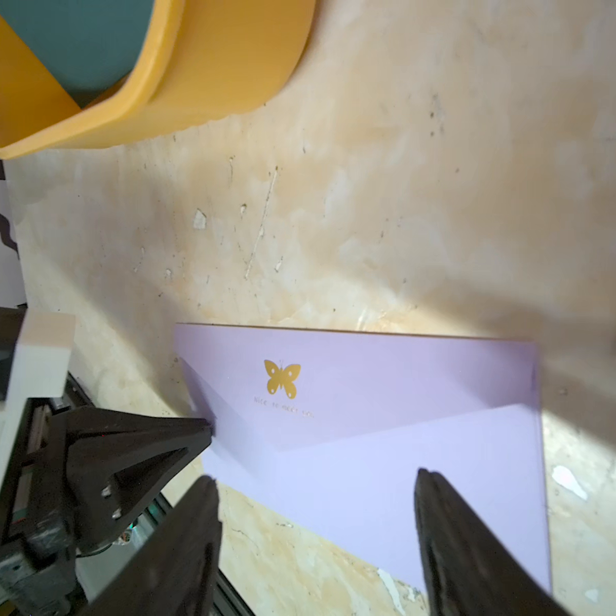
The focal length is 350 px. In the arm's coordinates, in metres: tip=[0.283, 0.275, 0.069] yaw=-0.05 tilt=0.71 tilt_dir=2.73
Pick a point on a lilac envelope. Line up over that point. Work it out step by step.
Lilac envelope: at (370, 426)
Going straight down, the gripper lands at: (411, 404)
Gap right in the image ≈ -0.018 m
Gap up in the image ≈ -0.017 m
Image right, in the arm's axes = (cos(yaw), sin(yaw)) = (cos(-0.05), sin(-0.05)) = (0.999, -0.050)
Image up, in the arm's axes = (-sin(yaw), cos(yaw)) = (0.050, 0.999)
Move = gap right × image right + gap up × image up = -0.018 × (0.999, -0.050) + (-0.017) × (0.050, 0.999) = (-0.019, -0.016) m
New position = tip + move = (0.283, 0.275) + (-0.019, -0.016) = (0.264, 0.259) m
Length of the move = √((-0.019)² + (-0.016)²) = 0.025 m
Lined up before moving (within 0.02 m)? 0.025 ≥ 0.02, so no
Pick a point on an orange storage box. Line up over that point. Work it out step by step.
Orange storage box: at (211, 70)
Going straight down, the gripper lands at: (411, 404)
Gap right in the image ≈ -0.056 m
Gap up in the image ≈ 0.111 m
Image right, in the arm's axes = (cos(yaw), sin(yaw)) = (cos(-0.05), sin(-0.05)) = (0.999, -0.050)
Image up, in the arm's axes = (-sin(yaw), cos(yaw)) = (0.050, 0.999)
Move = gap right × image right + gap up × image up = -0.056 × (0.999, -0.050) + 0.111 × (0.050, 0.999) = (-0.050, 0.114) m
New position = tip + move = (0.283, 0.275) + (-0.050, 0.114) = (0.233, 0.389) m
Length of the move = √((-0.050)² + 0.114²) = 0.124 m
Lined up before moving (within 0.02 m)? 0.124 ≥ 0.02, so no
